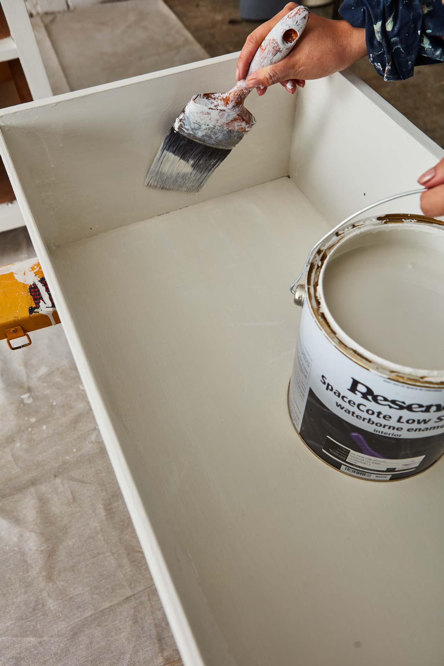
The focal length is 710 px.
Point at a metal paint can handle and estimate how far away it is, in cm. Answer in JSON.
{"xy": [339, 228], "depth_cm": 59.3}
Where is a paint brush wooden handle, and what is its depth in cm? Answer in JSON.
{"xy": [273, 48], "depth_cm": 72.6}
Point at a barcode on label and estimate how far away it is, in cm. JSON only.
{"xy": [365, 474], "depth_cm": 63.0}
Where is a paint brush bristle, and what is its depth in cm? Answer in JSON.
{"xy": [184, 164], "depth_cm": 82.4}
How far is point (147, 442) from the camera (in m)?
0.68
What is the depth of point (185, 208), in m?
0.88
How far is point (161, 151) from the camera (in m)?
0.82
